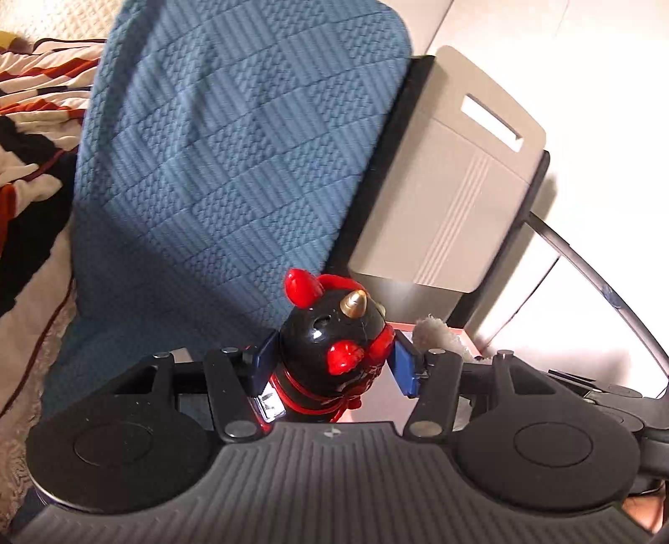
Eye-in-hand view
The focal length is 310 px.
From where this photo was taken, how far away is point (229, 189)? It's about 34.4 centimeters away.
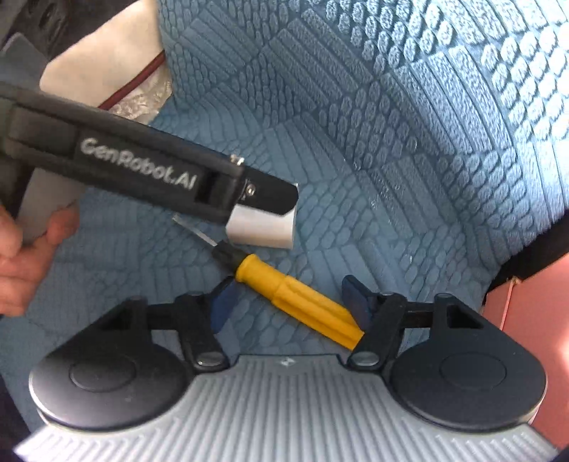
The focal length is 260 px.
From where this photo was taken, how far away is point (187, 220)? It's about 18.7 centimeters away.
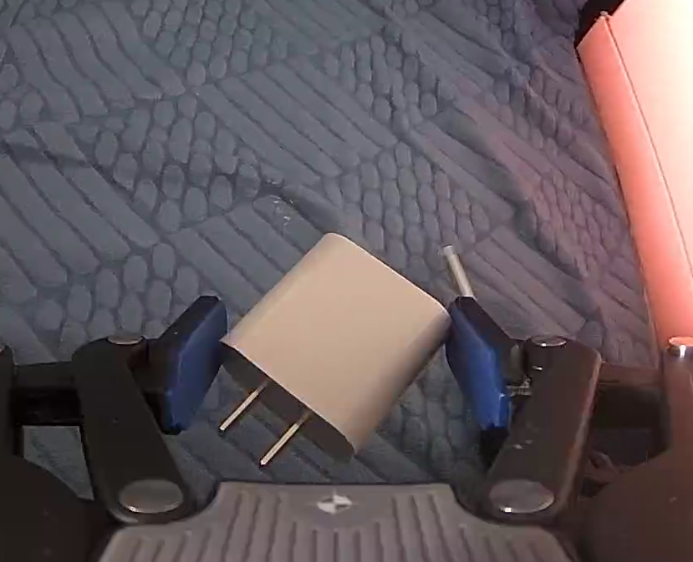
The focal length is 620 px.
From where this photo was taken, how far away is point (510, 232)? It's about 27.5 centimeters away.
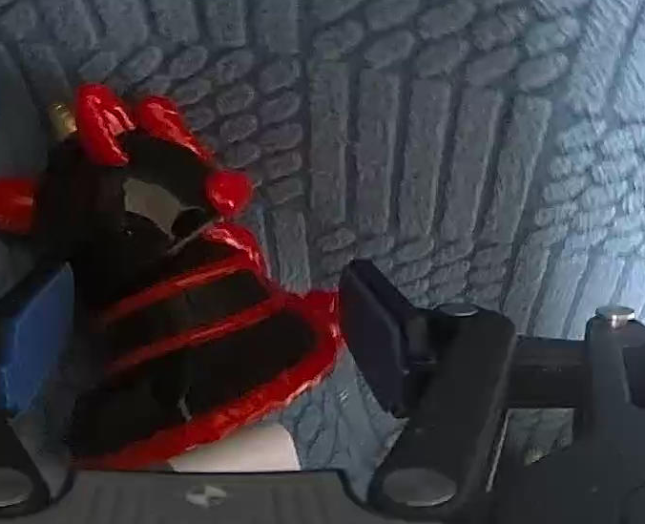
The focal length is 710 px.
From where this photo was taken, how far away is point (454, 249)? It's about 17.0 centimeters away.
